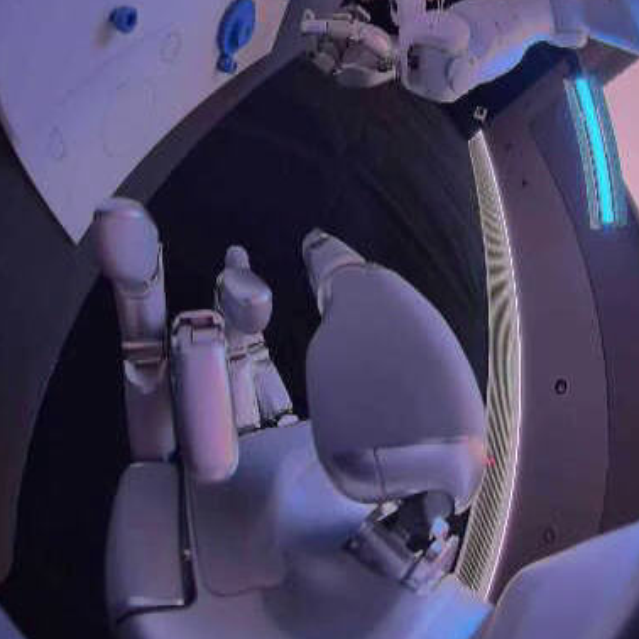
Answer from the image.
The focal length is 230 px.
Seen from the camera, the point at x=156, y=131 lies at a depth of 166 millimetres.
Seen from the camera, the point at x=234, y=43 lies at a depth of 166 millimetres.
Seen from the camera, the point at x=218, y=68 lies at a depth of 191 millimetres.
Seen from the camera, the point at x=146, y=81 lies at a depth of 112 millimetres.
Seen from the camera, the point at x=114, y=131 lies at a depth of 111 millimetres.
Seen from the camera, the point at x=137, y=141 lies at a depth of 148 millimetres.
